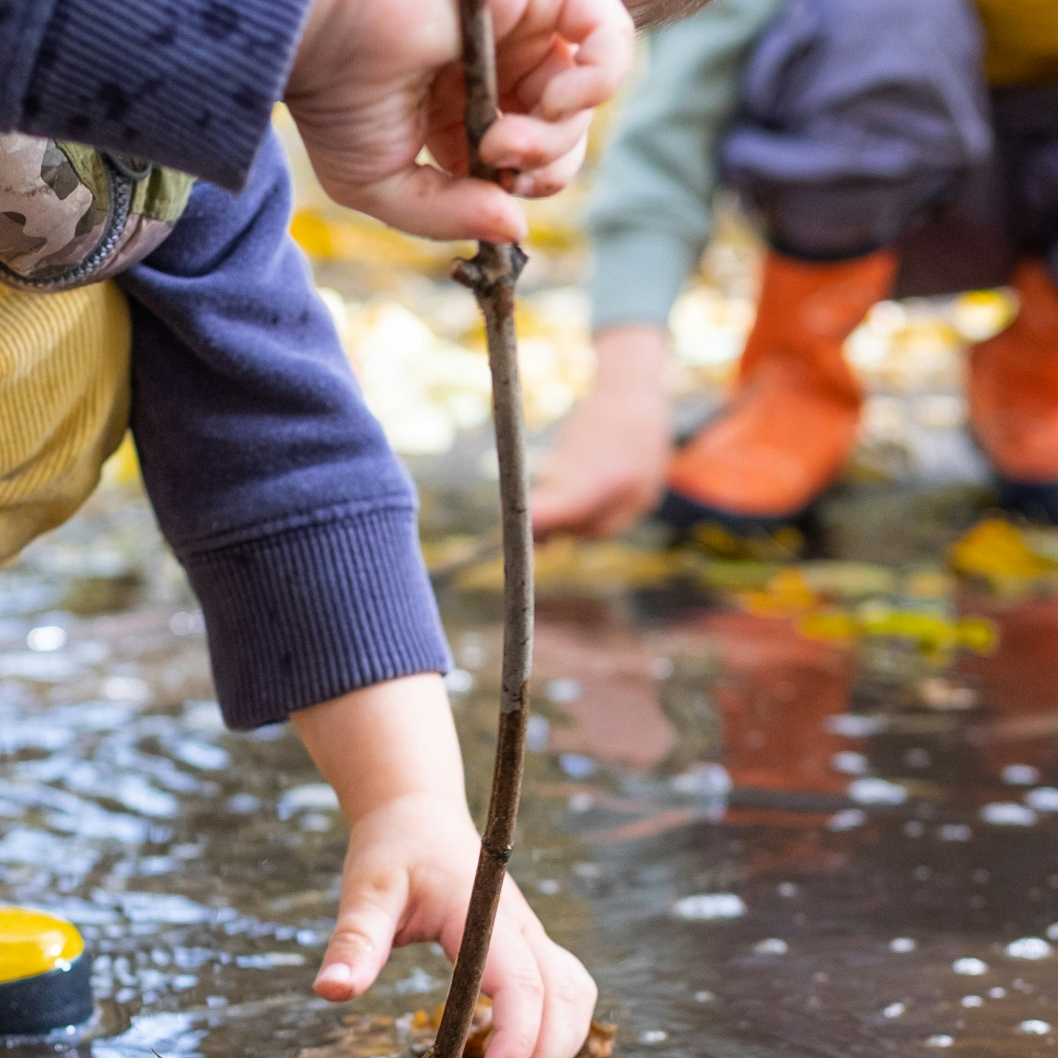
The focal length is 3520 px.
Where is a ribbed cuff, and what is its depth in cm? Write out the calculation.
Location: (316, 614)
Endpoints: (212, 648), (429, 578)
Span in the image = sqrt((429 - 212)^2 + (648 - 578)^2) = 228 px
Actual span ≈ 7.1 cm
Distance from the camera = focal length * actual span / span in the image = 3520 * 7.1 / 228 = 109.6 cm
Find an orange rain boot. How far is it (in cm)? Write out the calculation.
Location: (781, 401)
Endpoints: (723, 526), (851, 259)
Span in the image = sqrt((851 - 723)^2 + (526 - 259)^2) = 296 px
Actual span ≈ 17.0 cm
Distance from the camera = focal length * actual span / span in the image = 3520 * 17.0 / 296 = 202.2 cm
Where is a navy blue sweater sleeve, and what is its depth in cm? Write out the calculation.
Location: (272, 465)
Endpoints: (197, 192), (336, 692)
Span in the image = sqrt((336 - 197)^2 + (692 - 192)^2) = 519 px
Actual span ≈ 16.2 cm
Distance from the camera = focal length * actual span / span in the image = 3520 * 16.2 / 519 = 109.9 cm
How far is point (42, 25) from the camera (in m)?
0.828
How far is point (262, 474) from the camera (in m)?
1.098
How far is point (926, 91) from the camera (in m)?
1.879
